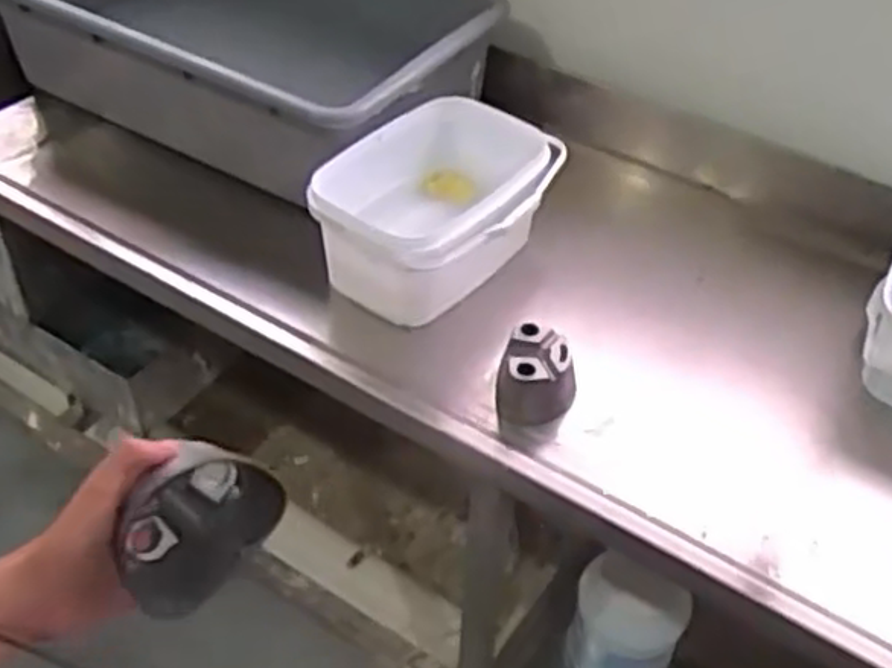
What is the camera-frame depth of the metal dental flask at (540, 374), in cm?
107.2
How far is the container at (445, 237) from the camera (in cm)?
119.7
